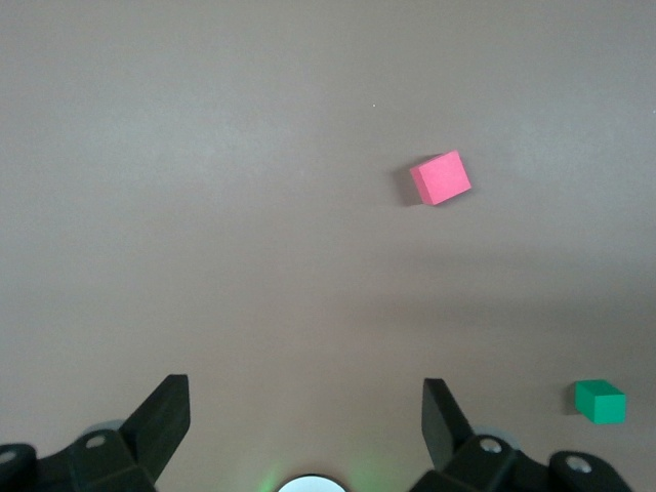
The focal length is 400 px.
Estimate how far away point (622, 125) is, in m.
0.614
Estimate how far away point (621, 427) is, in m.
0.691
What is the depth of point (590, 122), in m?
0.613
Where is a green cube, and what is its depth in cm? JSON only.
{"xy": [600, 400], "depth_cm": 62.7}
